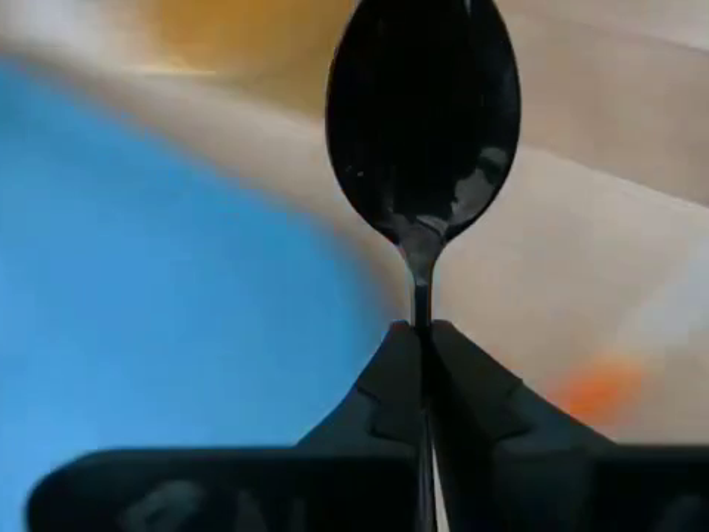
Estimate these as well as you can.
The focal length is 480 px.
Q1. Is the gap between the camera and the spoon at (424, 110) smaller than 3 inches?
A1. no

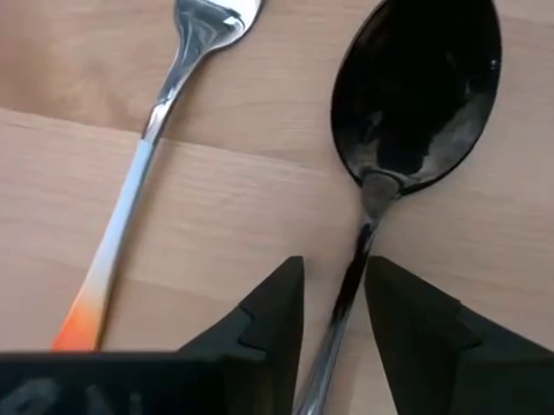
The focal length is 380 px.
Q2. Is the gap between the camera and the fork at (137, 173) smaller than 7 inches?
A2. yes

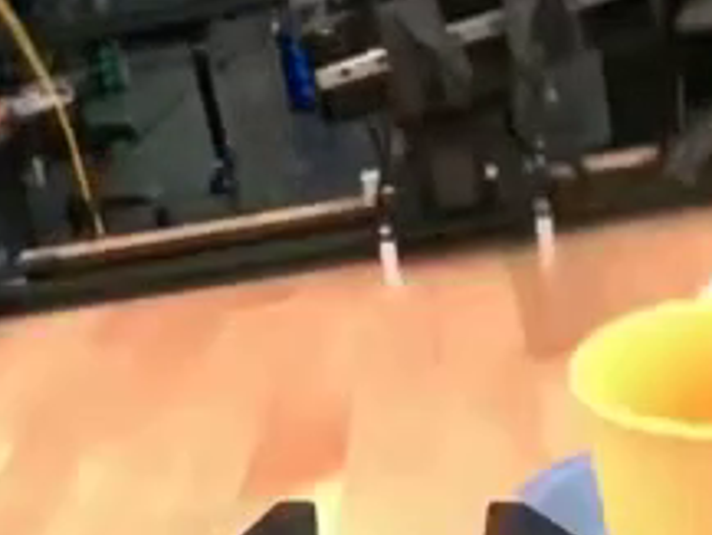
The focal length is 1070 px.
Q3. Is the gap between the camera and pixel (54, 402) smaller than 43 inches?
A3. yes

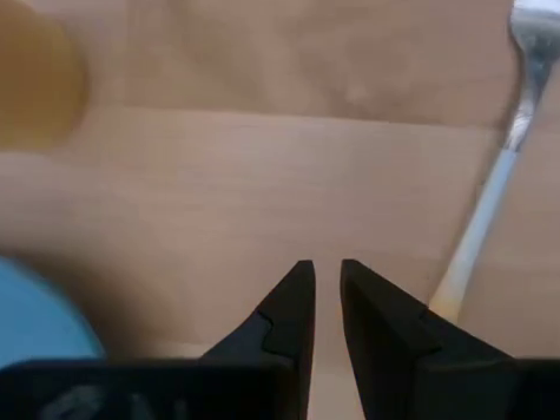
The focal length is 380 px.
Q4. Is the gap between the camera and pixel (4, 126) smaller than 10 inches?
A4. yes

